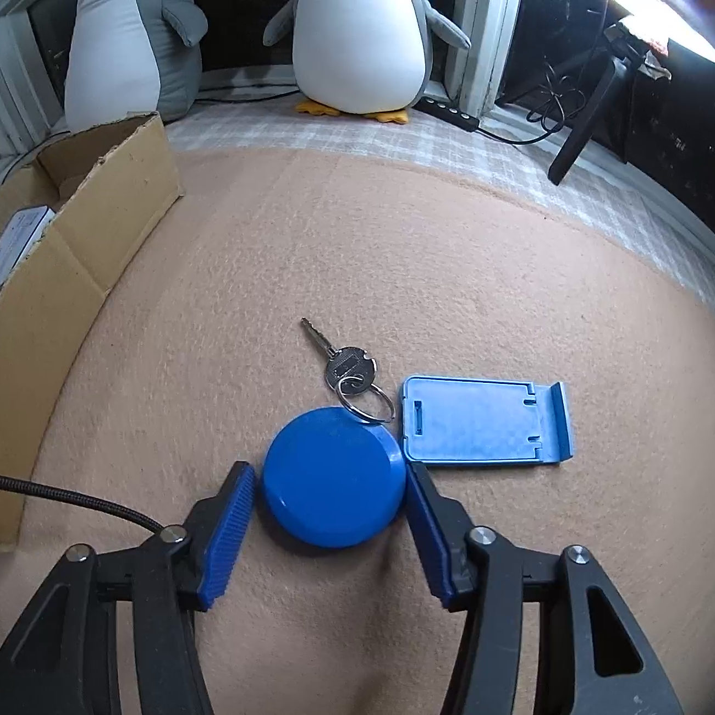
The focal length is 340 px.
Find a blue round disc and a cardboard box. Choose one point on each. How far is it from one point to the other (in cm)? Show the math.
Blue round disc: at (332, 480), depth ≈ 10.9 cm
Cardboard box: at (109, 182), depth ≈ 12.2 cm
Offset across the image ≈ 17.3 cm
Depth offset = 12.2 − 10.9 = 1.3 cm
Total distance = √(offset across the image² + depth offset²) = √(17.3² + 1.3²) = 17.3 cm
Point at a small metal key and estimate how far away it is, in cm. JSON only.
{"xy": [347, 361], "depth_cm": 14.0}
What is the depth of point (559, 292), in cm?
16.0
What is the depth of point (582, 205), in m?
0.203
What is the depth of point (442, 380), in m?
0.134
